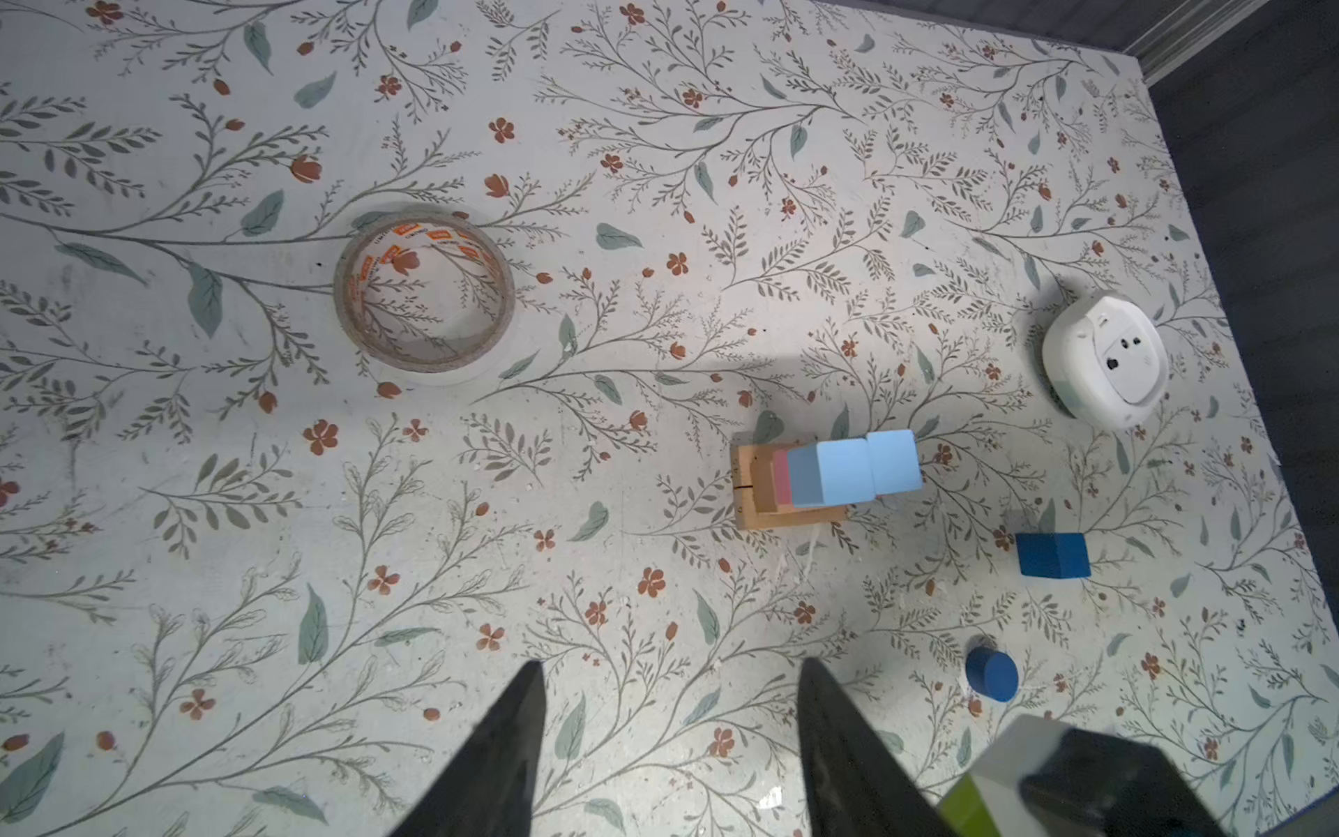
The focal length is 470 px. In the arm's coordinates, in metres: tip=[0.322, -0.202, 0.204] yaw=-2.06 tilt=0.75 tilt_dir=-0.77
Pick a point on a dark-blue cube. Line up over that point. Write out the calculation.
Dark-blue cube: at (1053, 553)
Spot straight below the gripper: (580, 598)
Error right in the picture ≈ 0.334 m
Error up in the picture ≈ 0.022 m
Picture right, in the arm's axes = (cos(yaw), sin(yaw)) = (cos(-2.06), sin(-2.06)) = (-0.470, -0.883)
Picture up, in the arm's axes = (-sin(yaw), cos(yaw)) = (0.883, -0.470)
Move = error right × picture right + error up × picture up = 0.334 × (-0.470, -0.883) + 0.022 × (0.883, -0.470) = (-0.138, -0.305) m
Goal = tip + move = (0.322, -0.202) + (-0.138, -0.305) = (0.184, -0.507) m
Distance to move = √((-0.138)² + (-0.305)²) = 0.335 m
Lined up to begin with (within 0.02 m)? 0.335 ≥ 0.02, so no
